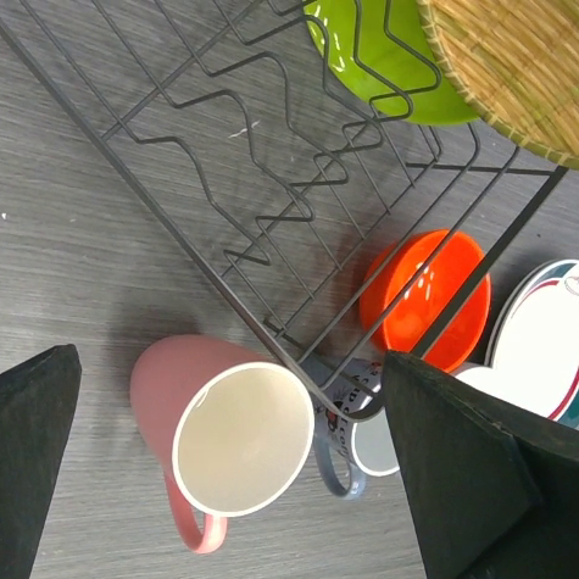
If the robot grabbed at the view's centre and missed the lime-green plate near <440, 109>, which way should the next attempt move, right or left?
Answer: Right.
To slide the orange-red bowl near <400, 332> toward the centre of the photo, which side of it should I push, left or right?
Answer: Right.
